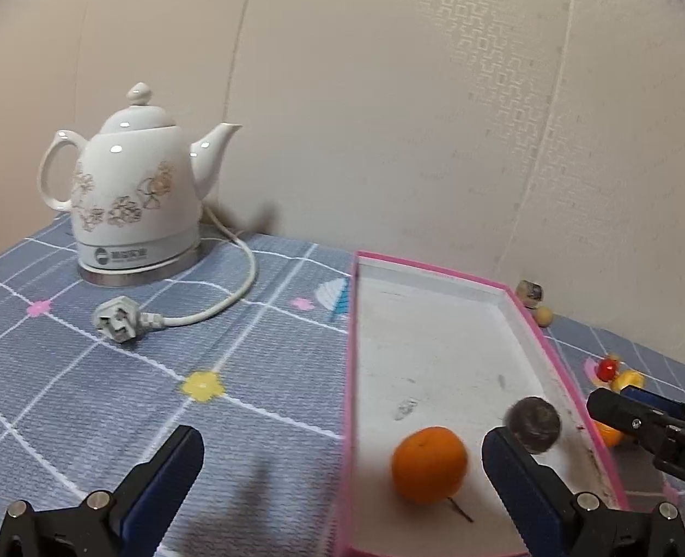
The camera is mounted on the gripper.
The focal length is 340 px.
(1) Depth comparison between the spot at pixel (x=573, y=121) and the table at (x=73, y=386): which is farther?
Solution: Farther: the spot at pixel (x=573, y=121)
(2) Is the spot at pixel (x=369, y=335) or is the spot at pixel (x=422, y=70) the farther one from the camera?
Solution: The spot at pixel (x=422, y=70) is further away.
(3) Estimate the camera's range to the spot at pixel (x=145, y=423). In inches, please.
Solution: I'd say 6.3 inches.
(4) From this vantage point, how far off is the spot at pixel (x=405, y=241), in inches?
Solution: Close to 16.8 inches.
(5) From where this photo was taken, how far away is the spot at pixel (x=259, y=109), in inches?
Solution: That's 15.1 inches.
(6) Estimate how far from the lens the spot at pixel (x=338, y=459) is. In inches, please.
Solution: The camera is 6.7 inches from the spot at pixel (x=338, y=459).
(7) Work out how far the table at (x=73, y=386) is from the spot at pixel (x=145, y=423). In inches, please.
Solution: About 2.8 inches, straight-line.
